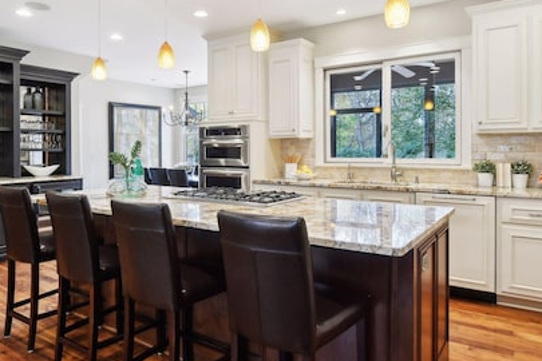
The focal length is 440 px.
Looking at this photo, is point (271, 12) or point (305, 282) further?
point (271, 12)

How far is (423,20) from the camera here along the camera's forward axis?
436cm

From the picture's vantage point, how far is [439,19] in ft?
14.0

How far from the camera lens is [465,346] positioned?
9.78 feet

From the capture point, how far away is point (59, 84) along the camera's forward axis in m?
5.80

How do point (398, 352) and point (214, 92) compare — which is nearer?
point (398, 352)

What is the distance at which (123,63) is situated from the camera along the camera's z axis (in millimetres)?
7061

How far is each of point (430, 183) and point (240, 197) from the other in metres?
2.21

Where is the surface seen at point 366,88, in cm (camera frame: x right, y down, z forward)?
(105, -103, 487)

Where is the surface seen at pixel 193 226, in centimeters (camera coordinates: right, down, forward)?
(-39, 22, 216)

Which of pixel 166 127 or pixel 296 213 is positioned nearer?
pixel 296 213

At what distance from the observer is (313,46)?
505 cm

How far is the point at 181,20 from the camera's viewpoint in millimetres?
4766

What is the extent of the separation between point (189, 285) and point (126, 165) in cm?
147

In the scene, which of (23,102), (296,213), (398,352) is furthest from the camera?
(23,102)

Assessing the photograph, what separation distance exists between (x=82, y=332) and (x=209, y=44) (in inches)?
141

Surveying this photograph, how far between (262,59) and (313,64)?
23.4 inches

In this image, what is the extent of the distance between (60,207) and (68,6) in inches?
108

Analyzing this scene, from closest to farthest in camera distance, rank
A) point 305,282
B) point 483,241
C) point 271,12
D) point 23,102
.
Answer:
1. point 305,282
2. point 483,241
3. point 271,12
4. point 23,102

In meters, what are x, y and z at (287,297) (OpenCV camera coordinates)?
(0.06, 0.42, 1.63)

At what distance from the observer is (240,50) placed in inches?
199

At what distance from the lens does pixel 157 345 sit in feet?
8.49

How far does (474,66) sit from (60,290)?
3719 millimetres
